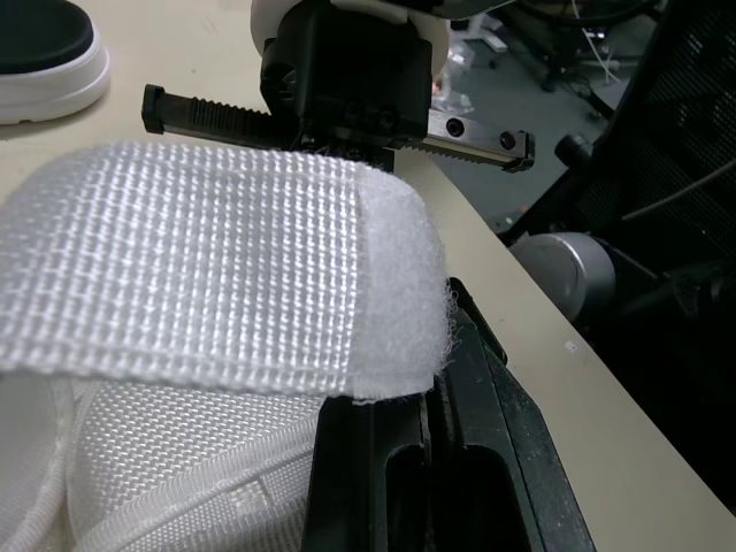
**Question:** Which has the lower depth value, pixel (129, 495) or pixel (587, 319)?
[A] pixel (587, 319)
[B] pixel (129, 495)
**Answer:** B

**Question:** What's the straight distance from pixel (377, 277) over to pixel (129, 495)?
[A] 7.9 cm
[B] 11.4 cm
[C] 5.5 cm
[D] 16.3 cm
**Answer:** A

**Question:** I want to know how far pixel (200, 224) is from the camera.
[A] 7.8 cm
[B] 5.2 cm
**Answer:** B

**Question:** Looking at this photo, what's the depth of pixel (377, 277)?
[A] 9.3 cm
[B] 15.5 cm
[C] 5.7 cm
[D] 25.6 cm
**Answer:** C

